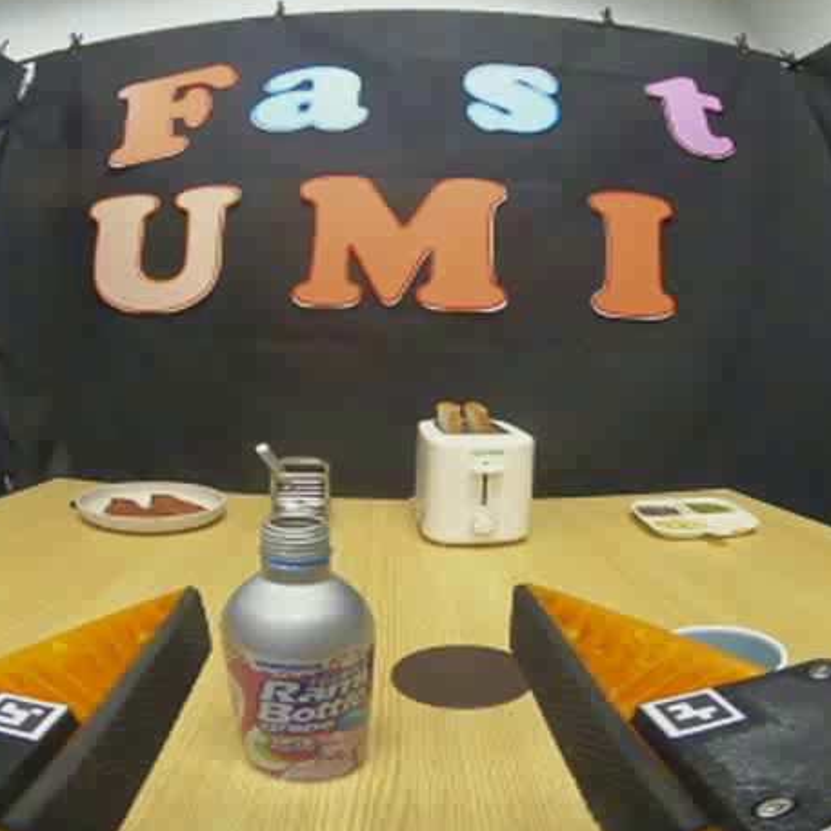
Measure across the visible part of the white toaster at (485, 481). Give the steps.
True size ≈ 12.6 cm
Edge pixels: (417, 481), (531, 481)
Size in the image = 531 - 417 = 114 px
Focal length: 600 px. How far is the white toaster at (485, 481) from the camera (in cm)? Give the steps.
Distance from the camera = focal length · true size / size in the image = 600 · 12.6 / 114 = 66.3 cm
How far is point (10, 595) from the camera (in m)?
0.462
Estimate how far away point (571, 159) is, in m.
0.828
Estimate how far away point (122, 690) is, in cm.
9.1
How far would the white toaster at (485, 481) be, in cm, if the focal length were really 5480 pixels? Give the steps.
Distance from the camera = focal length · true size / size in the image = 5480 · 12.6 / 114 = 605.7 cm
